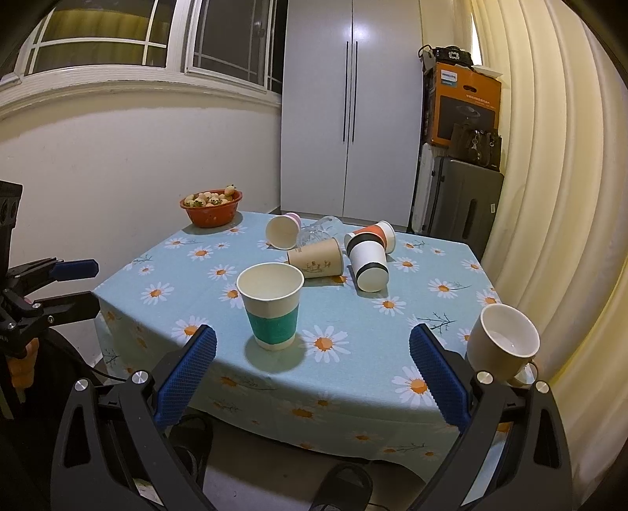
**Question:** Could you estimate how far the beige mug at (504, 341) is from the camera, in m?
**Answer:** 0.253

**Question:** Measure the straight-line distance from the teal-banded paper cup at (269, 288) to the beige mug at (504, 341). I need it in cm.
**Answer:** 34.7

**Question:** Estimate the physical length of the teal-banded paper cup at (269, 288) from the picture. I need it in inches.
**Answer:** 4.1

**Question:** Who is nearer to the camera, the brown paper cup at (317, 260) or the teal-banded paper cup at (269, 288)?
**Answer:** teal-banded paper cup

